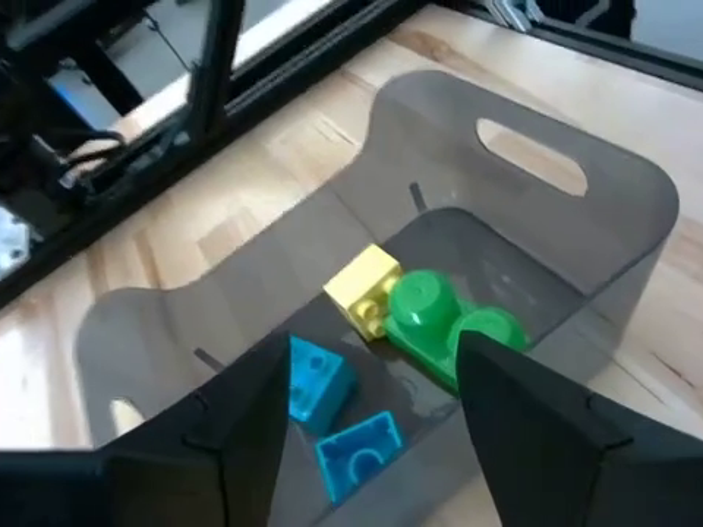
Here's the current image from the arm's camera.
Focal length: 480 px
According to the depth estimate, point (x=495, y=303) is 221 mm from the camera.
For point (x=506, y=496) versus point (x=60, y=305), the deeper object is point (x=60, y=305).
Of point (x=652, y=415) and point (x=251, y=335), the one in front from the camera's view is point (x=652, y=415).
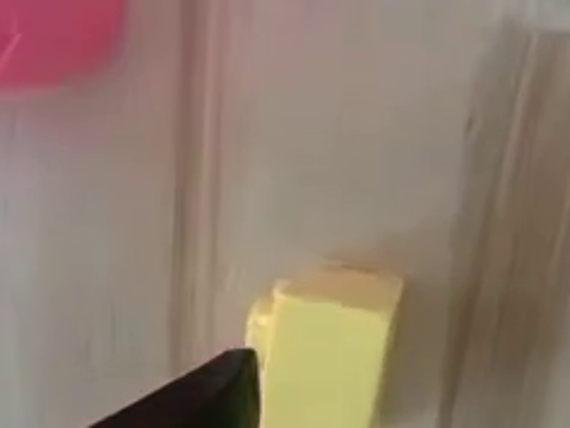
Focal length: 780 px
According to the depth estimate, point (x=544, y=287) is 148 mm from the camera.
